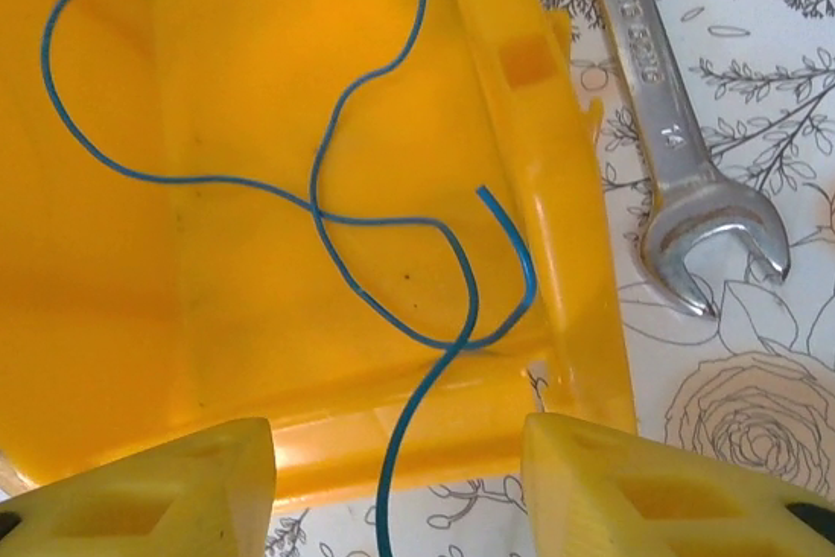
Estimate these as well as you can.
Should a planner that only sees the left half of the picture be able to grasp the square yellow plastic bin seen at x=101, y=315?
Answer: yes
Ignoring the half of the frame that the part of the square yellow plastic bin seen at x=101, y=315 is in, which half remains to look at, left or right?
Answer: right
